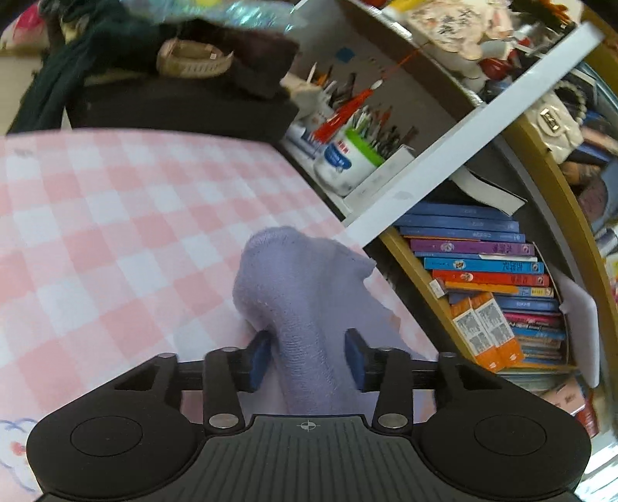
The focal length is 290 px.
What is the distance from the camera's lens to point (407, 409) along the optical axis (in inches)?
2.51

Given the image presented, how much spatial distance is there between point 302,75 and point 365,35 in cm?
20.4

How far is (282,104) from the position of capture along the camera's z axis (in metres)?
0.383

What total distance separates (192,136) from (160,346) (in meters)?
0.232

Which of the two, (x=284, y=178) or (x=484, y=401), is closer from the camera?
(x=484, y=401)

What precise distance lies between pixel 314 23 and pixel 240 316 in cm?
61.2

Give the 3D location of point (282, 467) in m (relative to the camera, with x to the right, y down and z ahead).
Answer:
(-0.005, 0.039, 0.046)

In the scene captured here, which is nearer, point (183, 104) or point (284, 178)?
point (183, 104)

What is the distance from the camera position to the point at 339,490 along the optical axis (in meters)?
0.040

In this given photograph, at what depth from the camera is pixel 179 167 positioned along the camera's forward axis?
224 mm

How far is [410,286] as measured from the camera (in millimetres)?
459

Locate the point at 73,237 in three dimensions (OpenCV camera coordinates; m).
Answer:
(-0.129, -0.016, 0.119)

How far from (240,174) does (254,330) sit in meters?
0.183

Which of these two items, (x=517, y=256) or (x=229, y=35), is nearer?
(x=229, y=35)

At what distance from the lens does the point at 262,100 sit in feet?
1.115

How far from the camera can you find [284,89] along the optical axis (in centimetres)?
41.3

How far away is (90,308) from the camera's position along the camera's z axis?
0.109 metres
